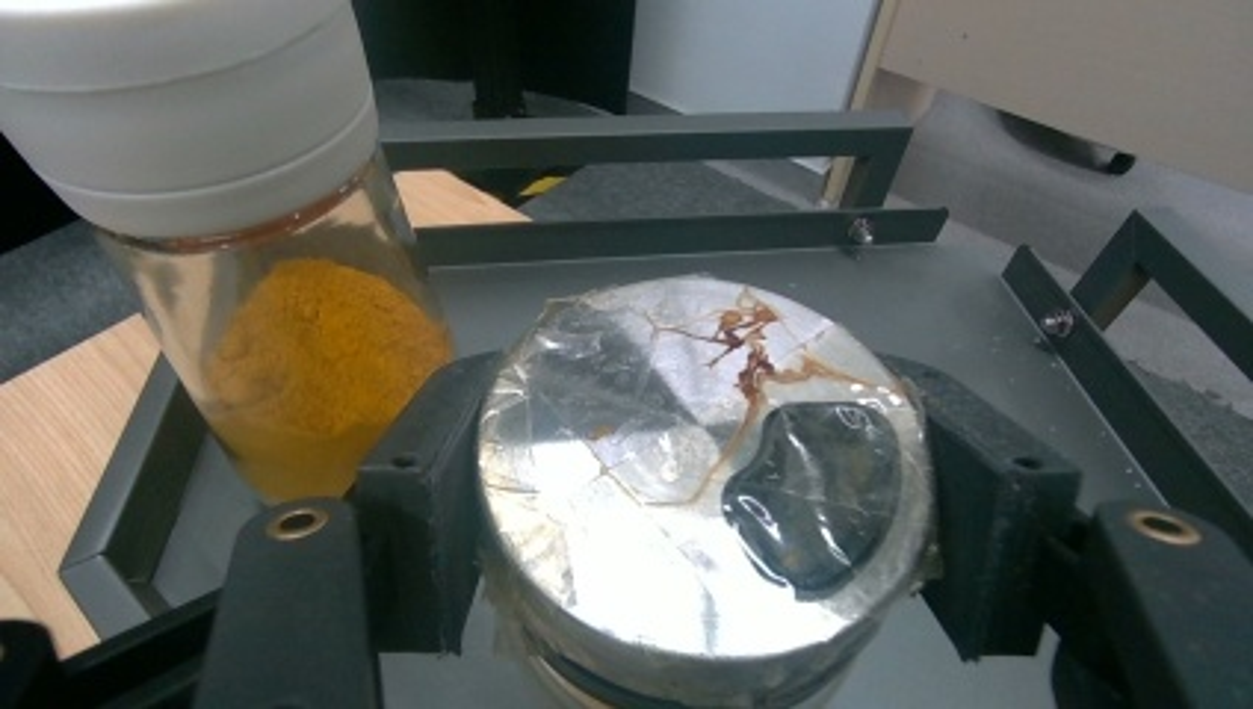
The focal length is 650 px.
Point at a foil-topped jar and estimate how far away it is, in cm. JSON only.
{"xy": [707, 462], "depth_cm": 7.5}
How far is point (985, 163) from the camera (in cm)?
177.7
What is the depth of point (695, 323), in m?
0.085
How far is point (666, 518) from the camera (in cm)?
7.2
